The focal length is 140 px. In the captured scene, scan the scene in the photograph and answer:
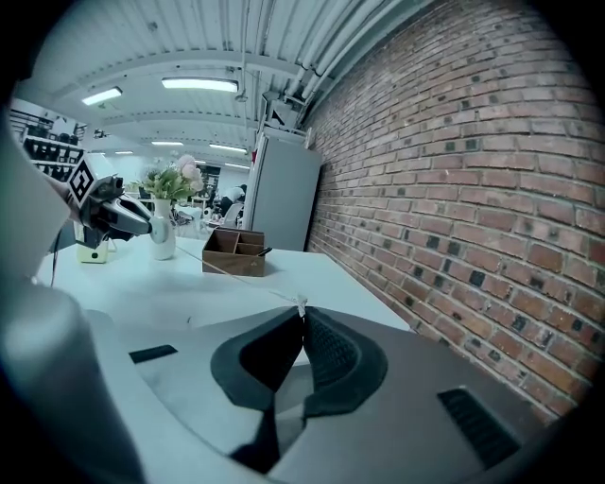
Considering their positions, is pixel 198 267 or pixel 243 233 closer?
pixel 198 267

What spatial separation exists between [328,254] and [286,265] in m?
0.52

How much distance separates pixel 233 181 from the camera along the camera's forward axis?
3944 mm

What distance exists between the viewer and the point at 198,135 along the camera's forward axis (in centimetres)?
333.2

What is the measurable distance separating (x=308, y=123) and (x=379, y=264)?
2.44 meters

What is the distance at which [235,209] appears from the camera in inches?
83.82

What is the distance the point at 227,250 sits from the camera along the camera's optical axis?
493 mm

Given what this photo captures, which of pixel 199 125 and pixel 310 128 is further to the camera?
pixel 199 125

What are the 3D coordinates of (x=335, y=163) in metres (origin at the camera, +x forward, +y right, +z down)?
(1.095, 0.264, -0.625)

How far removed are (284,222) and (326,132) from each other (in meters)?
1.05

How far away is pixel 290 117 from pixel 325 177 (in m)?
1.85

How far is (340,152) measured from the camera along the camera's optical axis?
1019 mm

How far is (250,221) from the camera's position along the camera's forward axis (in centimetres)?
113.2

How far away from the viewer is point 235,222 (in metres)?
2.23

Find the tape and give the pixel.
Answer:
(302,304)

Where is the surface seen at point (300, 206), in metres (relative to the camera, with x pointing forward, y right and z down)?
(1.227, -0.026, -0.277)

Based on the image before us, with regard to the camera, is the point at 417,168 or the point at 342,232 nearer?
the point at 417,168

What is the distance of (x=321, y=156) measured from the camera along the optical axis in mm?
1176
